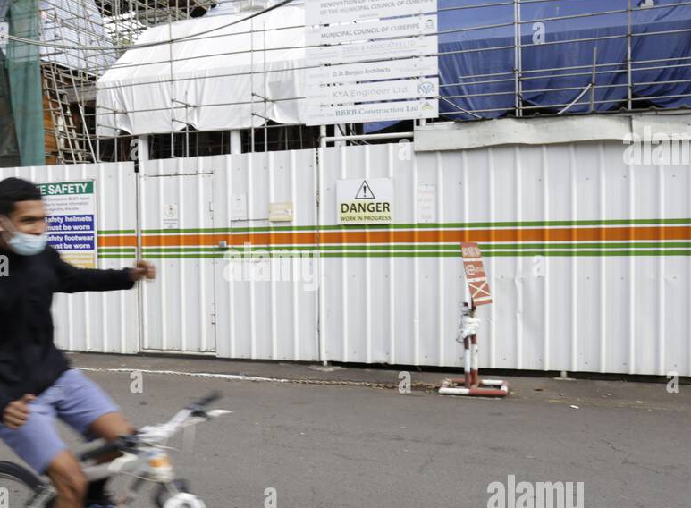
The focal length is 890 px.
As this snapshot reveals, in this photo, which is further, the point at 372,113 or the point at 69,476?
the point at 372,113

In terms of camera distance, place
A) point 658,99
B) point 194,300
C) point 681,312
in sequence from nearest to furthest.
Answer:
point 681,312 < point 194,300 < point 658,99

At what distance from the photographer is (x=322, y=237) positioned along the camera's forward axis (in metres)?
11.6

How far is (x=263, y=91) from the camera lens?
64.8ft

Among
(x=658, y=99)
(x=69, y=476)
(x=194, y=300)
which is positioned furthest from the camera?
(x=658, y=99)

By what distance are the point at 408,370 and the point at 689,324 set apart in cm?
328

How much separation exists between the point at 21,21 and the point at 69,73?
200 cm

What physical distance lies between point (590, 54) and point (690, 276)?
8.75 meters

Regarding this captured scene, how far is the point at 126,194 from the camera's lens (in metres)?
12.6

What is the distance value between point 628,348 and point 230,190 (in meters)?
5.38

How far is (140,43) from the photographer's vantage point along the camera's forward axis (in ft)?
68.6

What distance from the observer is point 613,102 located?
1756 centimetres

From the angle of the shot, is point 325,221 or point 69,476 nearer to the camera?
point 69,476

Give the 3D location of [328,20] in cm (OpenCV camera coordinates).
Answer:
(-26, -329, 1283)

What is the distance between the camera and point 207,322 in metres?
12.1

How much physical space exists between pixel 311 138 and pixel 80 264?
8559mm

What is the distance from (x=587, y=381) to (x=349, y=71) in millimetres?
5258

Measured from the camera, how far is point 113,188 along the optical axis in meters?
12.7

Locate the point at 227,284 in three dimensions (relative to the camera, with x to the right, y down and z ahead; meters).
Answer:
(-1.60, 0.42, 11.98)

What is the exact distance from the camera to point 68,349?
1310 centimetres

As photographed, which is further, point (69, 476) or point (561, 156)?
point (561, 156)

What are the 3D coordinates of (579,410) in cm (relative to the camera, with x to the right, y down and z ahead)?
(228, 154, 886)

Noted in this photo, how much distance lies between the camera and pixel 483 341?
35.6 ft
